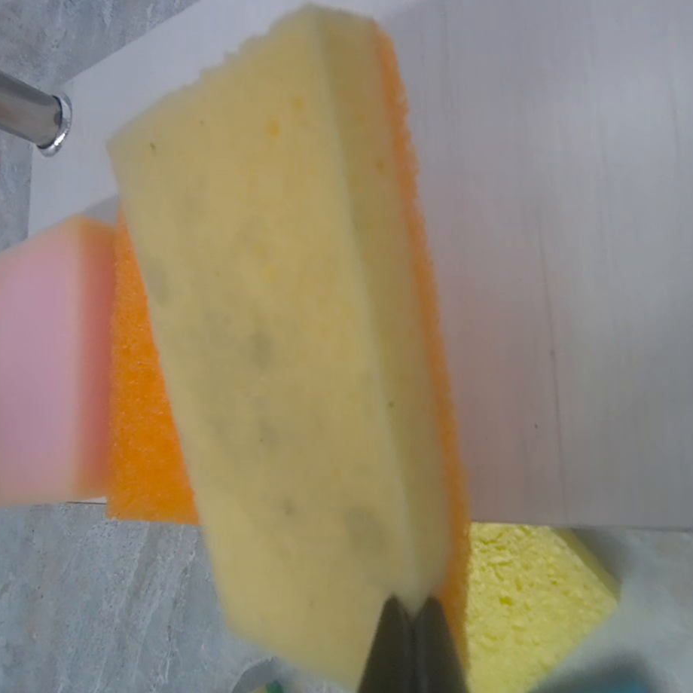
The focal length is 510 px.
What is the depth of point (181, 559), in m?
0.284
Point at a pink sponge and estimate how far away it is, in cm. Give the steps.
Pixel: (52, 279)
Edge pixels: (42, 502), (50, 228)
Size in the image = √((50 - 42)² + (502 - 228)²) = 274 px
Real size ≈ 10.0 cm
Depth = focal length · real size / size in the image = 510 · 10.0 / 274 = 18.6 cm
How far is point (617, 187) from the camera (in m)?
0.137
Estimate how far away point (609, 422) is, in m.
0.131
